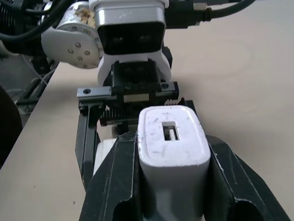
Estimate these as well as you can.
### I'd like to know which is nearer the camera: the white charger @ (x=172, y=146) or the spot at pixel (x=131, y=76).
The white charger @ (x=172, y=146)

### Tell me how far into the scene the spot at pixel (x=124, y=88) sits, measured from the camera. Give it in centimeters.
Approximately 16.6 centimeters

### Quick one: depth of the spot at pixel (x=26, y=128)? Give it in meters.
Approximately 0.240 meters

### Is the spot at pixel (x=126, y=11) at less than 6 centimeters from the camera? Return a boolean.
False

